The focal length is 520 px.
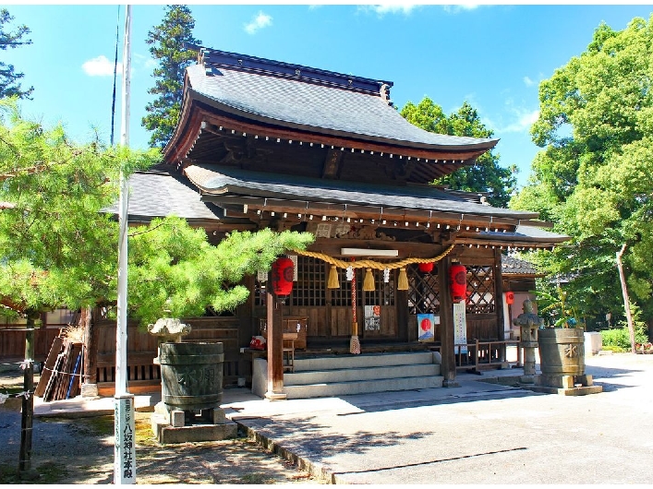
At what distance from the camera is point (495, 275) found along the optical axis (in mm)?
14382

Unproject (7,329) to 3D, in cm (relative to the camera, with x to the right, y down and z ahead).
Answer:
(-931, 250, 1515)

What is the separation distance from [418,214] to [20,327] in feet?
45.6

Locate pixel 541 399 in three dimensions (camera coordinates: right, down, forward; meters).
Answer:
(4.19, 3.01, 10.18)

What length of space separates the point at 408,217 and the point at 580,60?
21.5 metres

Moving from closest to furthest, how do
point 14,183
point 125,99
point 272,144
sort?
point 14,183
point 125,99
point 272,144

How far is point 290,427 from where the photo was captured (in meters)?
7.66

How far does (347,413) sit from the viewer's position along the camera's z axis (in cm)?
876

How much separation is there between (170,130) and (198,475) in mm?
30978

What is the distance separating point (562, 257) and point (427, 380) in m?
15.8

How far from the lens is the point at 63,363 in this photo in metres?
10.2

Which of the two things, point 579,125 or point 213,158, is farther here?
point 579,125

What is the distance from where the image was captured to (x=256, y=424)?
777cm

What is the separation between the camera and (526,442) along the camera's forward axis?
22.0 feet

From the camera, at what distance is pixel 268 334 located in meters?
9.94

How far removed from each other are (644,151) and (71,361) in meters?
22.3

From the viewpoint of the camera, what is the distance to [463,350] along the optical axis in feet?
45.0

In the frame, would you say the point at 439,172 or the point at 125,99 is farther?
the point at 439,172

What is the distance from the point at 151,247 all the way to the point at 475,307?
35.6 ft

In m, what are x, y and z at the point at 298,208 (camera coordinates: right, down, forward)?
(-0.49, -0.65, 9.28)

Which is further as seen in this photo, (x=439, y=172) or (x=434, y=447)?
(x=439, y=172)

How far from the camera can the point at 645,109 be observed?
73.4ft

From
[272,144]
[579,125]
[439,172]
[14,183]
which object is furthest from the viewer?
[579,125]
